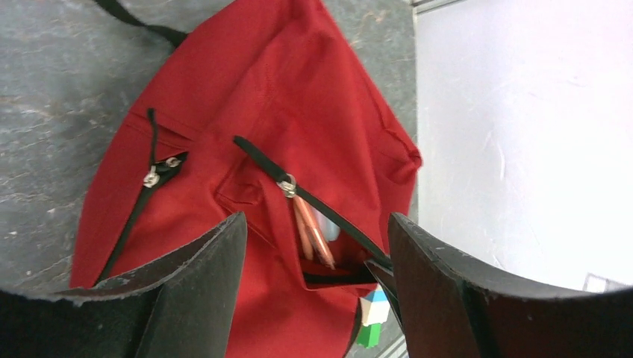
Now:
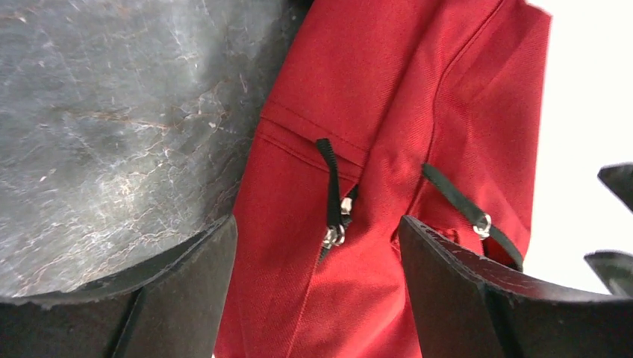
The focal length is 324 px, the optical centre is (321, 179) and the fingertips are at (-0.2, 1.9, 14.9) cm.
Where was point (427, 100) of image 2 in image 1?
[250, 99]
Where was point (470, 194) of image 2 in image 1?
[284, 164]
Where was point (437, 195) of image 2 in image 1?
[249, 160]
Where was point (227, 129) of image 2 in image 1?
[107, 128]
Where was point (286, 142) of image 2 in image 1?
[141, 126]
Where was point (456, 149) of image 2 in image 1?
[276, 134]
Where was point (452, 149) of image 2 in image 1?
[272, 134]
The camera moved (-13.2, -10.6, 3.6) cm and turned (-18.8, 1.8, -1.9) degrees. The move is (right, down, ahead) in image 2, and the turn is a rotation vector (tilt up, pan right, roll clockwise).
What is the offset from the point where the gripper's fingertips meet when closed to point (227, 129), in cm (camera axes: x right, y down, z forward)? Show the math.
Same point in image 1: (107, 128)
Lens distortion: small
With the camera's turn undone = (107, 128) rotated by (18.8, -1.8, 1.9) degrees = (68, -3)
Parallax in x = 68 − 227 = -159 px
Pixels from centre = 68 − 321 = -253 px
Depth = (focal length × move right − pixels from centre × move ahead) ÷ parallax = (324 × (-13.2) − (-253) × 3.6) ÷ (-159) = (-4276.8 − (-910.8)) ÷ (-159) = -3366 ÷ (-159) = 21.2 cm
Right of the camera = (x − centre x) × depth ÷ focal length = (227 − 321) × 21.2 ÷ 324 = -6.2 cm
Down from the camera = (y − centre y) × depth ÷ focal length = (129 − 179) × 21.2 ÷ 324 = -3.3 cm
From the fingertips = (right, down, depth) − fingertips = (-6.2, -3.3, 21.2) − (-0.2, 1.9, 14.9) = (-6.0, -5.2, 6.3) cm
Between the fingers? no
